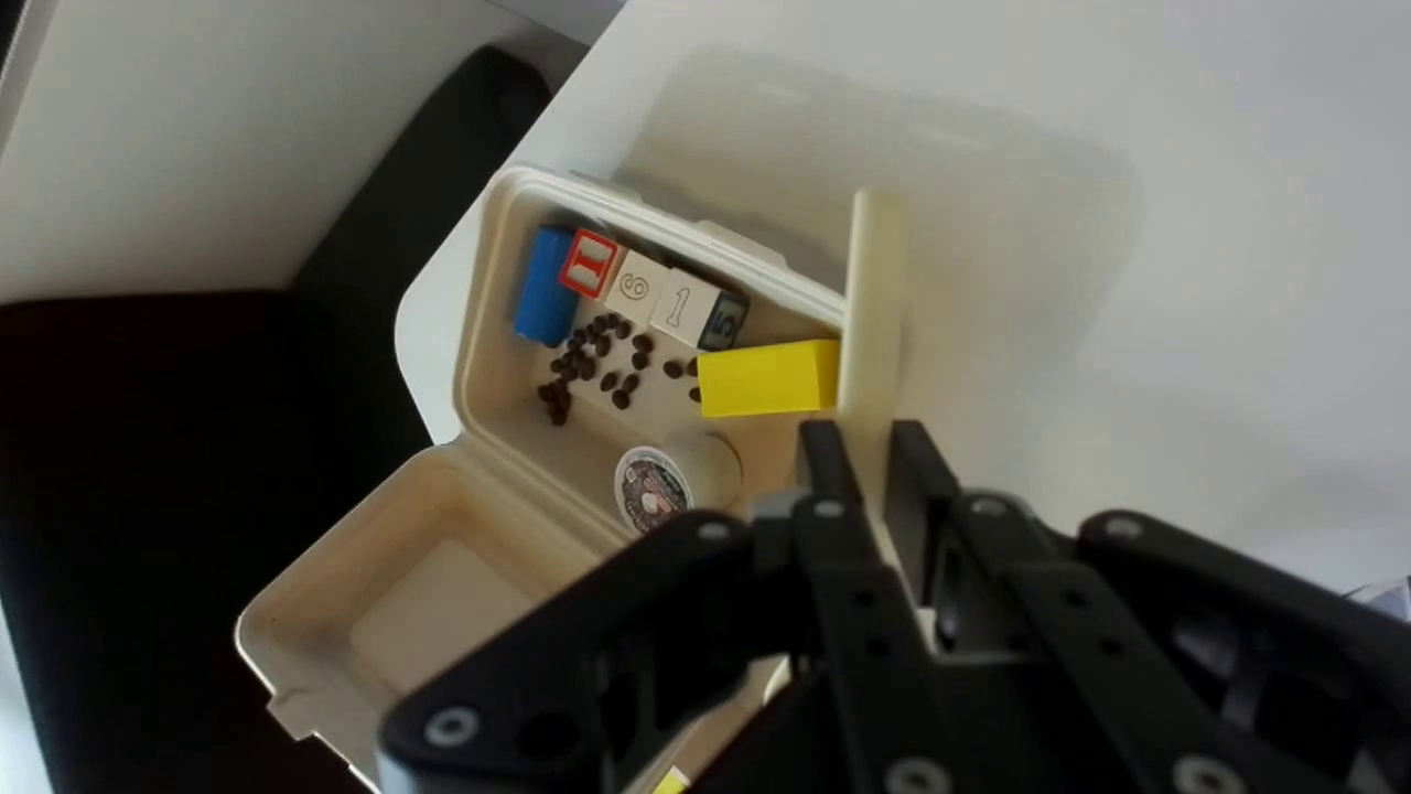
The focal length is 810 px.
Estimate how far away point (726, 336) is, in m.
0.392
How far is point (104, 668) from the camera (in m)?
0.838
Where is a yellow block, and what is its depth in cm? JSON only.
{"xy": [776, 378], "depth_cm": 35.4}
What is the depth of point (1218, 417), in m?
0.292
